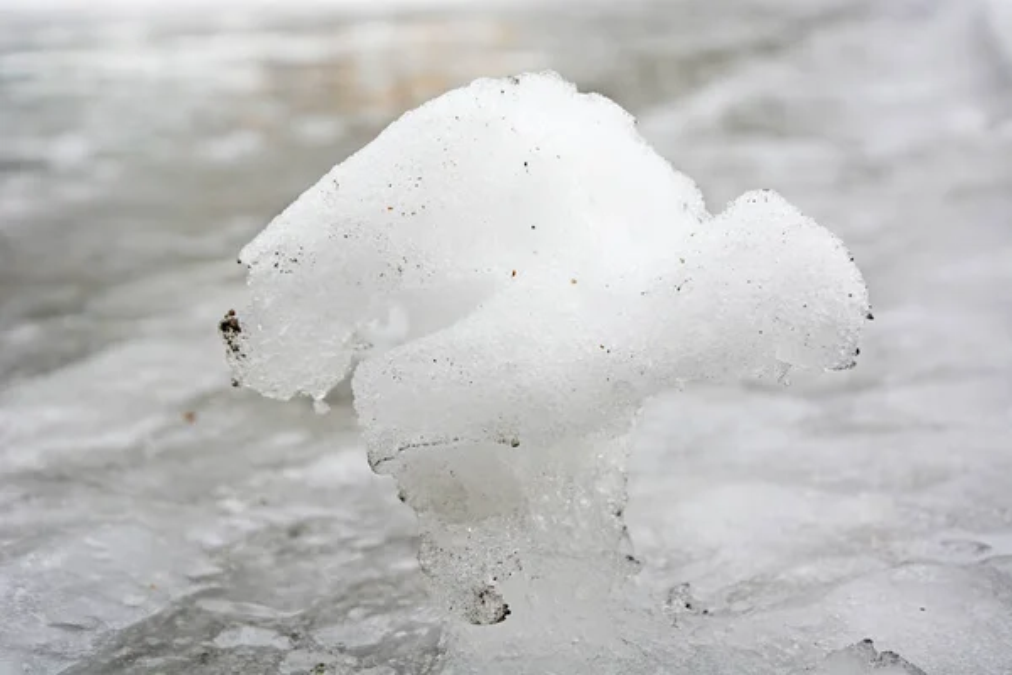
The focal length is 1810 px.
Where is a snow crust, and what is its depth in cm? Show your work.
Location: (528, 341)
Endpoints: (508, 78), (559, 665)
Apparent span = sqrt((559 - 508)^2 + (665 - 78)^2) = 589 px
Real span ≈ 14.5 cm
Depth = focal length * real span / apparent span = 1810 * 14.5 / 589 = 44.6 cm
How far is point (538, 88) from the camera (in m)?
0.473
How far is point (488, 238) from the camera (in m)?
0.447
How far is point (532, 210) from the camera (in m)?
0.447
